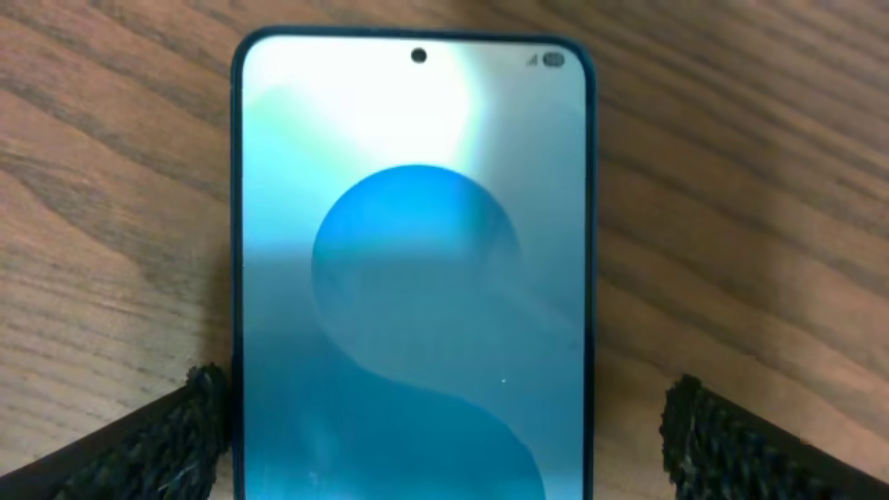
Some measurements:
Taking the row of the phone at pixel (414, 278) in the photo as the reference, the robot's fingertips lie below it.
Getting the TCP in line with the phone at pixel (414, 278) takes 1 centimeter left and 3 centimeters up.
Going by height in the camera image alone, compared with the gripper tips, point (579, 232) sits higher.
